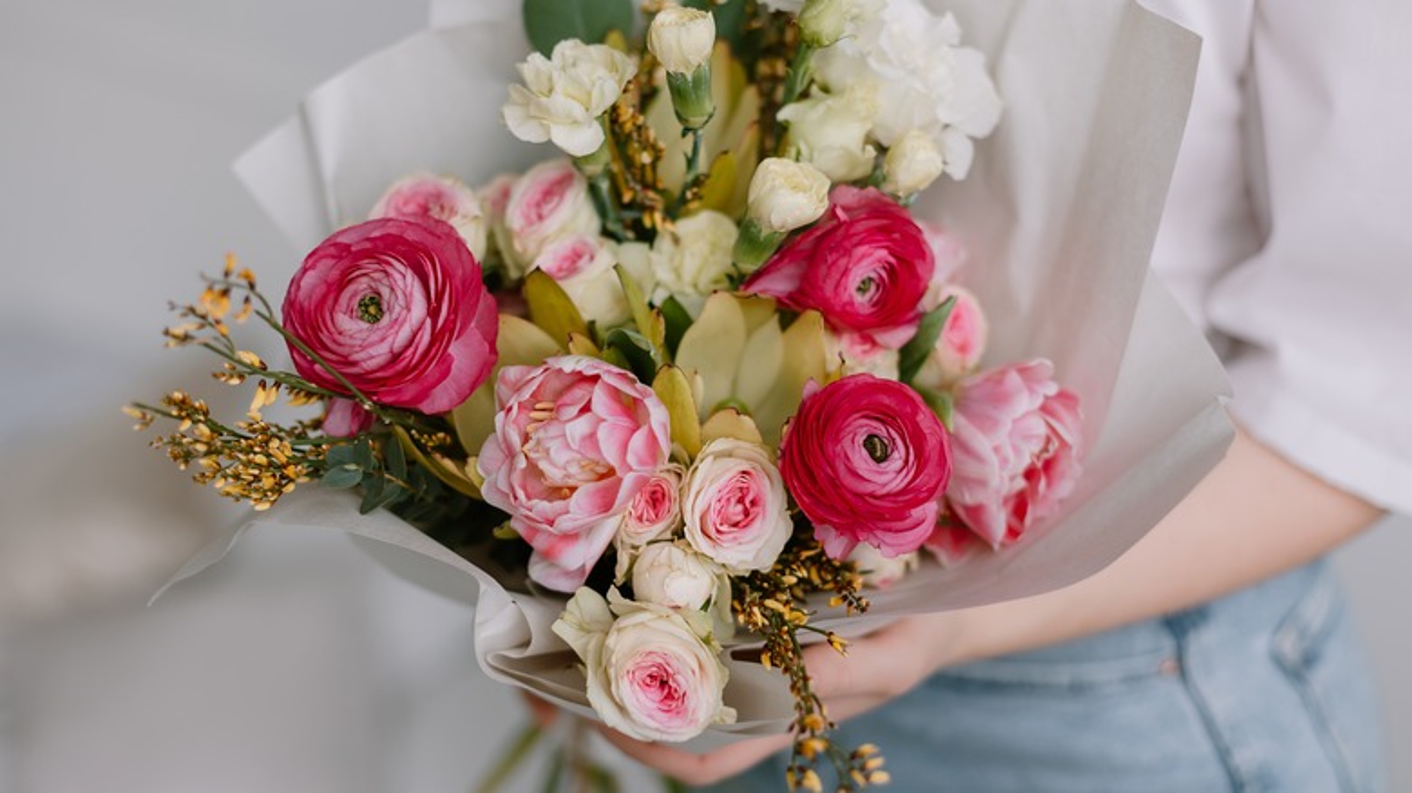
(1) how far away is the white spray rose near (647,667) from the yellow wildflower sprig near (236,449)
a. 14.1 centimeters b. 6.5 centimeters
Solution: a
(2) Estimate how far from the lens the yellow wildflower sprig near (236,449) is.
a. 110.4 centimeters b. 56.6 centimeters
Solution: b
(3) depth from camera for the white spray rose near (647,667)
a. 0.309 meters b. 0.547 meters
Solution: b
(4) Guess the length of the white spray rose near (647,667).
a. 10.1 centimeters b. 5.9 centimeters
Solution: b
